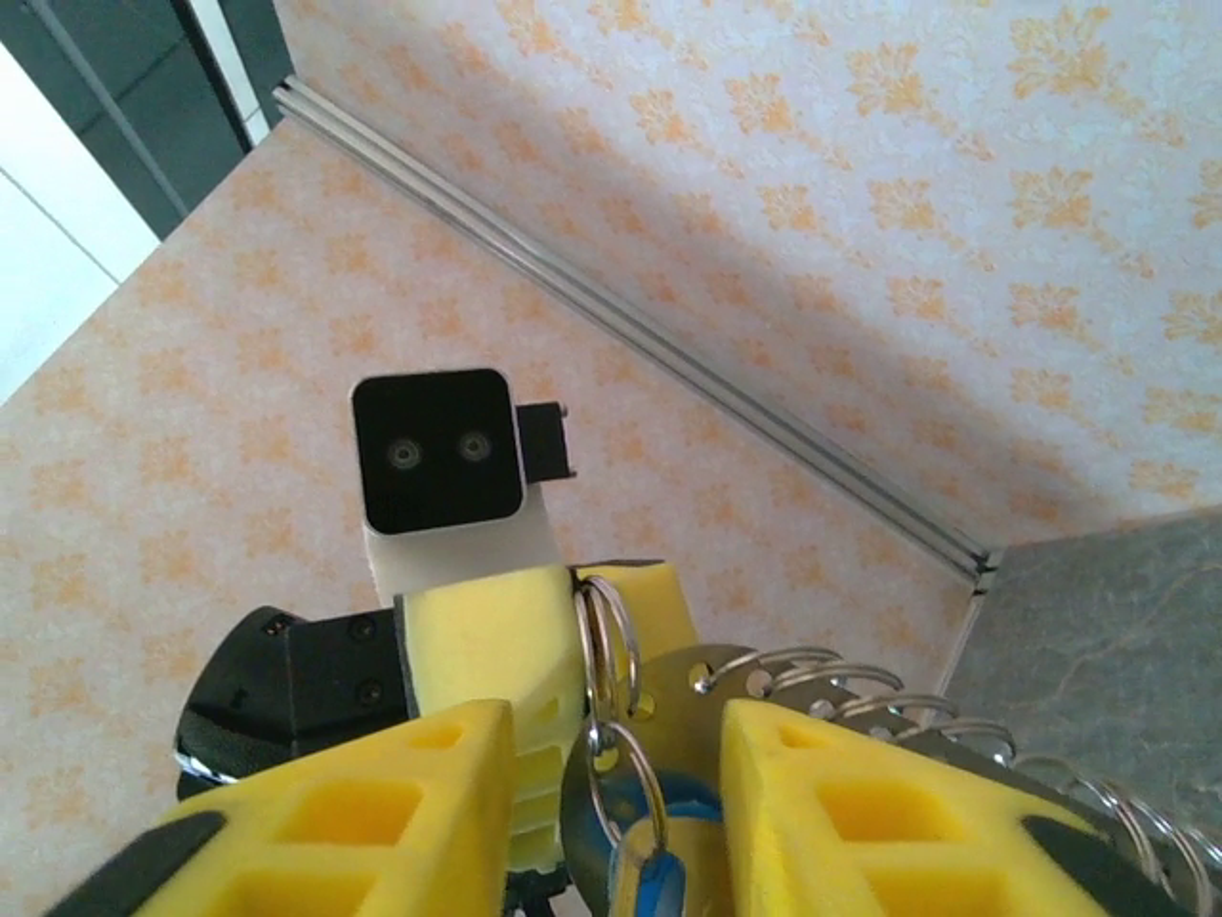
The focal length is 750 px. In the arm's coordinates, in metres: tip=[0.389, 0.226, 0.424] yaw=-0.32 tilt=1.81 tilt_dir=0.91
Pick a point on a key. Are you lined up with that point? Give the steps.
Key: at (646, 874)
Going straight down, the gripper lands at: (663, 762)
Gap right in the picture ≈ -0.011 m
Gap up in the picture ≈ -0.005 m
Picture right, in the arm's axes = (cos(yaw), sin(yaw)) = (cos(-0.32), sin(-0.32)) = (0.949, -0.315)
Picture up, in the arm's axes = (-sin(yaw), cos(yaw)) = (0.315, 0.949)
Move = gap right · picture right + gap up · picture up = -0.011 · (0.949, -0.315) + (-0.005) · (0.315, 0.949) = (-0.012, -0.001) m
Goal = tip + move = (0.389, 0.226) + (-0.012, -0.001) = (0.377, 0.225) m
Length of the move = √((-0.012)² + (-0.001)²) = 0.012 m
Lined up (within 0.02 m)? 0.012 < 0.02, so yes
